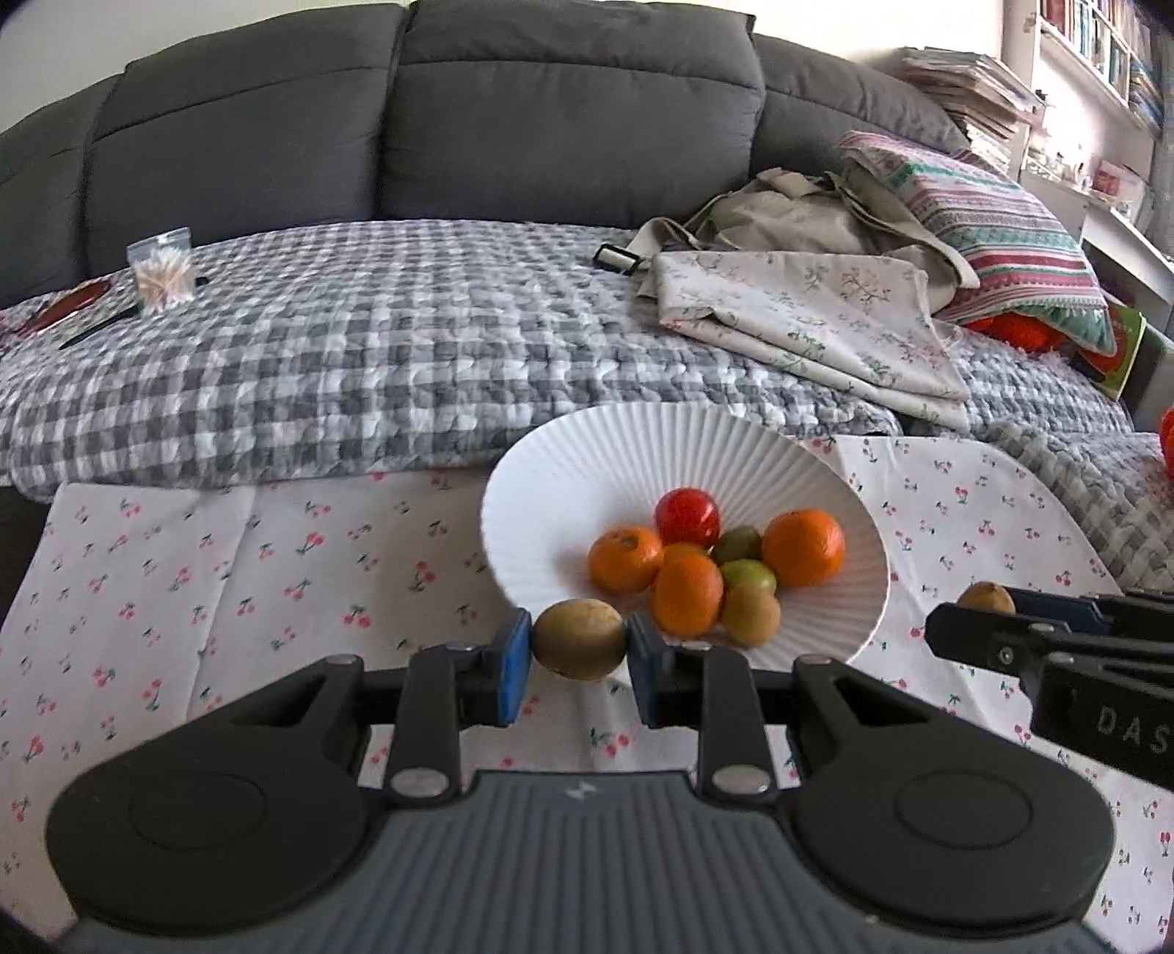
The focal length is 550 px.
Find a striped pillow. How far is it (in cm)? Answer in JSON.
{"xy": [952, 210], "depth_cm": 49.1}
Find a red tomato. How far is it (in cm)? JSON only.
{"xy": [687, 511], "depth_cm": 28.1}
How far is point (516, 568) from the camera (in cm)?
24.2
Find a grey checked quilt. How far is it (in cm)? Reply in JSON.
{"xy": [360, 346], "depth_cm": 34.4}
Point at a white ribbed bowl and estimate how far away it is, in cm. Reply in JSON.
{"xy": [593, 472], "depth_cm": 31.8}
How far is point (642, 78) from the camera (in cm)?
64.8
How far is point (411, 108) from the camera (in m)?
0.643
